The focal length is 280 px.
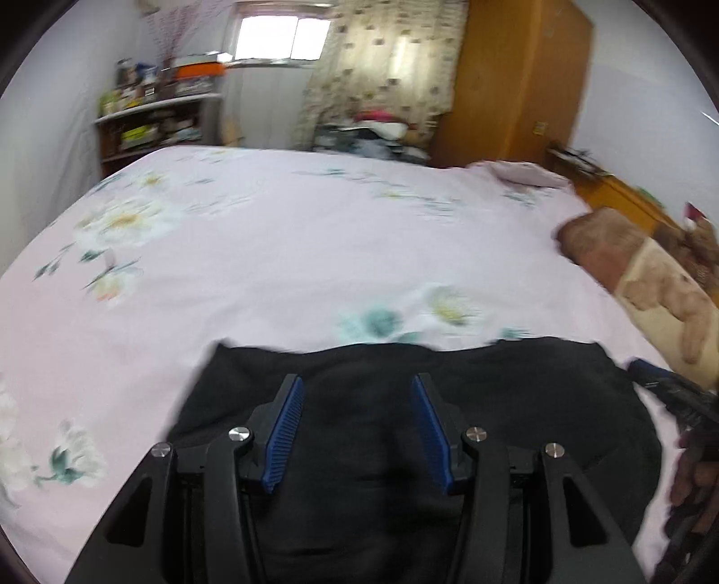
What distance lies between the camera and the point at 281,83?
1.244 meters

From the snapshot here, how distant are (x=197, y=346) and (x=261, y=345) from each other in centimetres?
6.3

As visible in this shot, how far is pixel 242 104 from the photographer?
127.7 centimetres

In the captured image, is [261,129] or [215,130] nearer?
[215,130]

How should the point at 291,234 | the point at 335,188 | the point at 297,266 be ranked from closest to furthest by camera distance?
1. the point at 297,266
2. the point at 291,234
3. the point at 335,188

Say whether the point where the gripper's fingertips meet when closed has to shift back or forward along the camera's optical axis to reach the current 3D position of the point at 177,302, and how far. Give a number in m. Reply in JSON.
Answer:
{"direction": "forward", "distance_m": 0.125}

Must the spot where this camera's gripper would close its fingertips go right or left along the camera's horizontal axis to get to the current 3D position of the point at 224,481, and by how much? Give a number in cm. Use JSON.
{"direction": "left", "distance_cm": 3.2}

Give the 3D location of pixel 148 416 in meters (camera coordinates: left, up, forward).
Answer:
(0.166, -0.087, 0.165)

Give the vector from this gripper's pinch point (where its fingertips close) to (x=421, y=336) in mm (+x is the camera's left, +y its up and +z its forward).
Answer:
(-78, 4, 181)

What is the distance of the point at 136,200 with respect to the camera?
37.7 cm

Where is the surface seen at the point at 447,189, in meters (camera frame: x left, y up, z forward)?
(-0.315, 0.403, 0.833)

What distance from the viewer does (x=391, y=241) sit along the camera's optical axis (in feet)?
1.500

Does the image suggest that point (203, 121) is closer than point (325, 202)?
No

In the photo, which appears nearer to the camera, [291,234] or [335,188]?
[291,234]

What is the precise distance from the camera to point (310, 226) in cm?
43.7

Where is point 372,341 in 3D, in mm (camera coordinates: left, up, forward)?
(-20, -34, 292)

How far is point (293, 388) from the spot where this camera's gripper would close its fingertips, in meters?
0.034

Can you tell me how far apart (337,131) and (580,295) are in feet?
4.803

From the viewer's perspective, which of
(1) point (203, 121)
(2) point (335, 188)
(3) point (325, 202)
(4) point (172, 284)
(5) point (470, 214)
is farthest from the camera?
(1) point (203, 121)

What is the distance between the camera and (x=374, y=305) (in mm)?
331

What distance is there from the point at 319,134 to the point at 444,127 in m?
0.843

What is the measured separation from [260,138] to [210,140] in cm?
40.1

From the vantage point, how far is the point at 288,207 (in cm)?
47.5

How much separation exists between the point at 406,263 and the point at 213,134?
4.938 ft

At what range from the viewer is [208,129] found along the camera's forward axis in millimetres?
1109

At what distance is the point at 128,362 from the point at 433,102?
2000 mm

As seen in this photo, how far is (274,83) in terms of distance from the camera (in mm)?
1234
